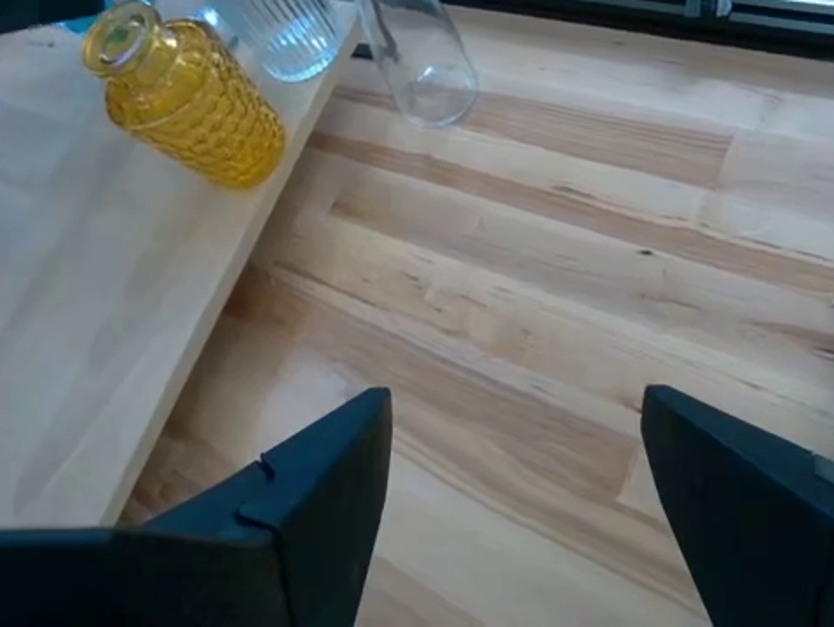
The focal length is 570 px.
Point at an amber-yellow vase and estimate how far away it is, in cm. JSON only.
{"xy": [184, 100], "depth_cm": 28.8}
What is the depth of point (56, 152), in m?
0.498
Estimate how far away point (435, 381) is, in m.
0.333
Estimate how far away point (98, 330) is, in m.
0.356
